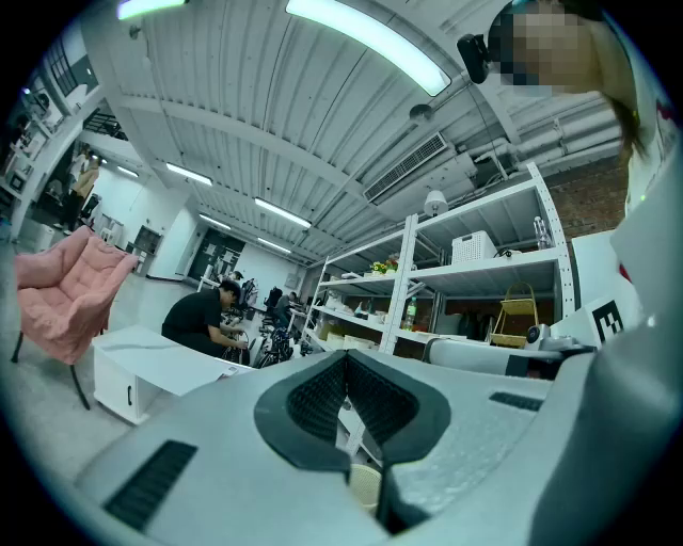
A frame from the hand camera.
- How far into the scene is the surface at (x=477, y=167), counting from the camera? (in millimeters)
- Somewhere near 1145 millimeters.
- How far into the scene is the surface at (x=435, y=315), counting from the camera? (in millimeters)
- Somewhere near 1379 millimeters.
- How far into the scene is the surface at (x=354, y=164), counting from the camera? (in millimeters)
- Somewhere near 1983 millimeters.
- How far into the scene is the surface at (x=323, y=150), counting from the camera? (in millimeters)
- Somewhere near 1877 millimeters.
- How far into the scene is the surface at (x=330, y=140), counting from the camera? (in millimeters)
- Somewhere near 1694 millimeters.
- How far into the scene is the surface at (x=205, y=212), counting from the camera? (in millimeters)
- Somewhere near 4288 millimeters.
